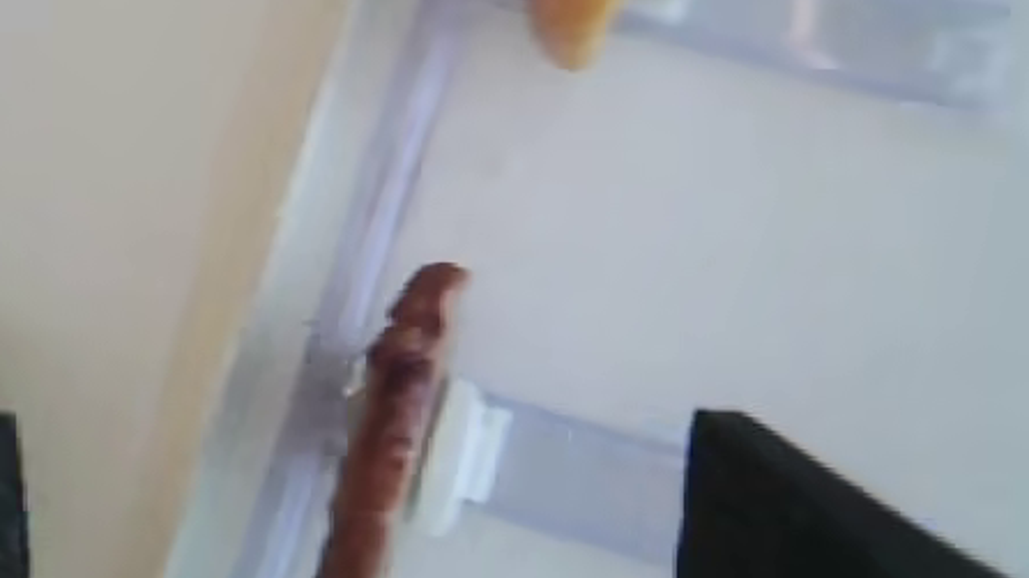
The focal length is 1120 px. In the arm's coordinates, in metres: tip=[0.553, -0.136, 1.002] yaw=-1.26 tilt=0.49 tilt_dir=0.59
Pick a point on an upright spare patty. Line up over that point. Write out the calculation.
Upright spare patty: pixel (383, 440)
Where the gripper would land: (433, 422)
Offset right in the image ≈ -0.010 m
Offset up in the image ≈ -0.004 m
Image right, in the arm's axes = (cos(yaw), sin(yaw)) = (cos(-1.26), sin(-1.26)) = (0.306, -0.952)
Image up, in the arm's axes = (-sin(yaw), cos(yaw)) = (0.952, 0.306)
Move = offset right × image right + offset up × image up = -0.010 × (0.306, -0.952) + (-0.004) × (0.952, 0.306) = (-0.007, 0.008) m
Target = tip + move = (0.553, -0.136) + (-0.007, 0.008) = (0.546, -0.128) m
Length of the move = √((-0.007)² + 0.008²) = 0.011 m
Lined up before moving (within 0.02 m)? 0.011 < 0.02, so yes
